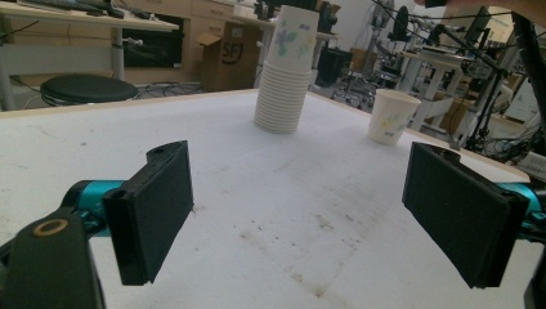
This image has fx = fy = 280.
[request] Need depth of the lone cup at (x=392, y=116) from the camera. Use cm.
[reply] 45.2 cm
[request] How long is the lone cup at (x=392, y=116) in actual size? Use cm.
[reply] 9.7 cm
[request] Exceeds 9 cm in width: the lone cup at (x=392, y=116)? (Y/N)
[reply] N
